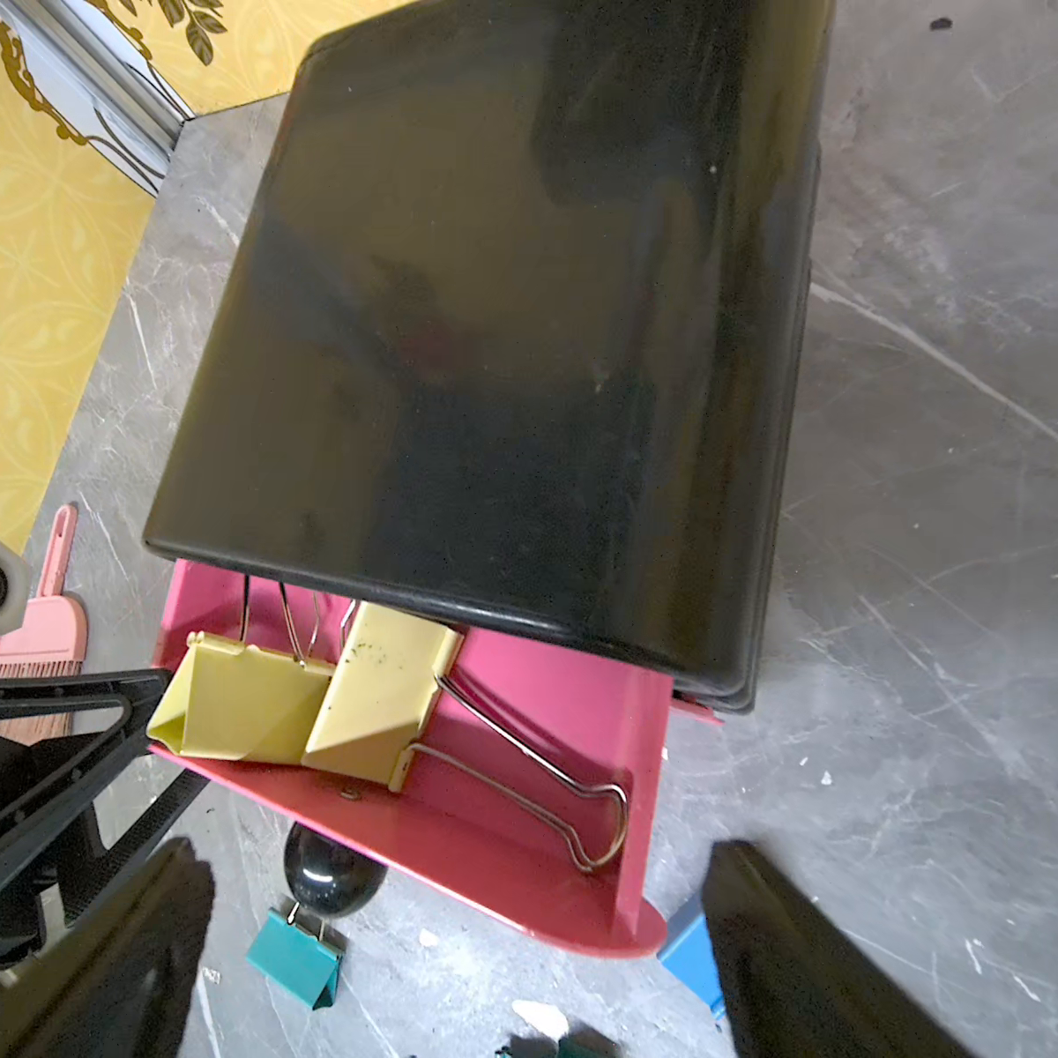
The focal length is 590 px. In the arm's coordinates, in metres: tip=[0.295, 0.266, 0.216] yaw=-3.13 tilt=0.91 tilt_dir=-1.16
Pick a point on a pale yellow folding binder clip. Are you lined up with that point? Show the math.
Pale yellow folding binder clip: at (401, 651)
Spot straight below the gripper: (654, 805)
Gap right in the picture: about -0.047 m
Gap up in the picture: about 0.046 m
Picture right, in the arm's axes = (cos(yaw), sin(yaw)) = (cos(-3.13), sin(-3.13)) = (-1.000, -0.012)
Picture up, in the arm's axes = (-sin(yaw), cos(yaw)) = (0.012, -1.000)
Move = gap right * picture right + gap up * picture up = -0.047 * (-1.000, -0.012) + 0.046 * (0.012, -1.000) = (0.048, -0.045) m
Target = tip + move = (0.295, 0.266) + (0.048, -0.045) = (0.343, 0.221) m
Distance to move = sqrt(0.048^2 + (-0.045)^2) = 0.066 m
Lined up (within 0.02 m)? 0.066 >= 0.02, so no
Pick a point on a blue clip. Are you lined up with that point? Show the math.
Blue clip: at (295, 960)
Spot straight below the gripper: (654, 805)
Gap right in the picture: about -0.188 m
Gap up in the picture: about -0.077 m
Picture right, in the arm's axes = (cos(yaw), sin(yaw)) = (cos(-3.13), sin(-3.13)) = (-1.000, -0.012)
Picture up, in the arm's axes = (-sin(yaw), cos(yaw)) = (0.012, -1.000)
Move = gap right * picture right + gap up * picture up = -0.188 * (-1.000, -0.012) + (-0.077) * (0.012, -1.000) = (0.187, 0.079) m
Target = tip + move = (0.295, 0.266) + (0.187, 0.079) = (0.482, 0.345) m
Distance to move = sqrt(0.187^2 + 0.079^2) = 0.203 m
Lined up (within 0.02 m)? 0.203 >= 0.02, so no
